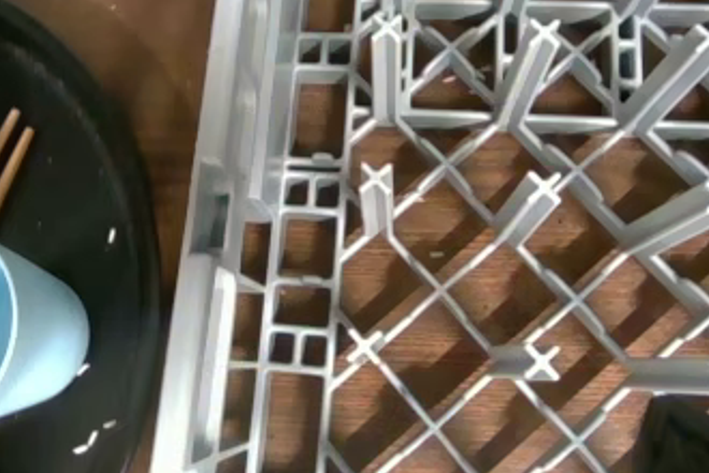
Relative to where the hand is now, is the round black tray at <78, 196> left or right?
Left.
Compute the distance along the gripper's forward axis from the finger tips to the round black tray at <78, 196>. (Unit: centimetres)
Approximately 23.1 centimetres.
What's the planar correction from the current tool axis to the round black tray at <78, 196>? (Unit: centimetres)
11.1 centimetres to the left and 8.0 centimetres down.
